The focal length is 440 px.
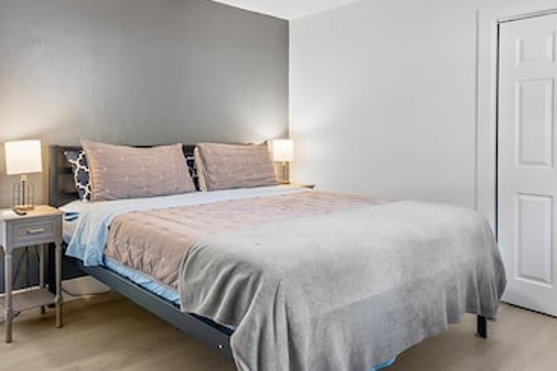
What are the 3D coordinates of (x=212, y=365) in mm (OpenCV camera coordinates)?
(-376, 970, 2503)

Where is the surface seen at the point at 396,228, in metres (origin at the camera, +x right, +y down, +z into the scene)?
(0.55, 0.20, 2.30)

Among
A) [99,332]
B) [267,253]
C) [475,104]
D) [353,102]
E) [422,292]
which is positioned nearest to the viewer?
[267,253]

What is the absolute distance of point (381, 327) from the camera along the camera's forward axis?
2.03m

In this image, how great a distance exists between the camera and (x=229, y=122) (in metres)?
4.56

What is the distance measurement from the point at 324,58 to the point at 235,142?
1.31 meters

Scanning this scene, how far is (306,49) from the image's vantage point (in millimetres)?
4941

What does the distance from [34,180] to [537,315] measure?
12.4 feet

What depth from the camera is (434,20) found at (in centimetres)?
390

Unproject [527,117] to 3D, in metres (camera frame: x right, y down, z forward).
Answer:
(1.79, -0.52, 3.53)

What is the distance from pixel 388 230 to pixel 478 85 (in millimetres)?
2048

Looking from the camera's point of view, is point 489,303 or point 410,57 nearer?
point 489,303

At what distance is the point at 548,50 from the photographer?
3.39 metres

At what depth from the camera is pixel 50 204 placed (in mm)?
3191

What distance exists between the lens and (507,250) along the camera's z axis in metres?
3.73

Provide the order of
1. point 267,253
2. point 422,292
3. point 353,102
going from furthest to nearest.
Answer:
point 353,102
point 422,292
point 267,253

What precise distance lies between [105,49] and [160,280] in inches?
88.6

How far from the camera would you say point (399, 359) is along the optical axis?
8.86 ft

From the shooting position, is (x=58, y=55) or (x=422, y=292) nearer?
(x=422, y=292)

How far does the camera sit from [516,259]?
3.70 meters

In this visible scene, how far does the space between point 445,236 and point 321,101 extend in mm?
2643

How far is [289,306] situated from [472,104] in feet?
9.21

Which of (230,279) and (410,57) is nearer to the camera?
(230,279)
